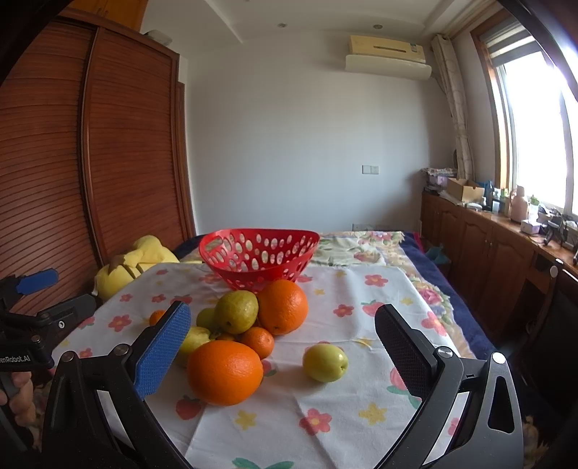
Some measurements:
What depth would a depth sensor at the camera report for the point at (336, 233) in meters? 1.50
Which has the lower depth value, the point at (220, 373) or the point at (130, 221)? point at (220, 373)
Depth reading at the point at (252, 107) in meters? 1.96
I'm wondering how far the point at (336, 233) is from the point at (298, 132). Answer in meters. 1.13
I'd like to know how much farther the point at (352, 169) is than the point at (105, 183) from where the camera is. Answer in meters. 1.30
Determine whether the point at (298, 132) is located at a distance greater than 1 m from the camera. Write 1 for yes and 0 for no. 1
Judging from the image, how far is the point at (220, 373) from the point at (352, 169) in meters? 2.15
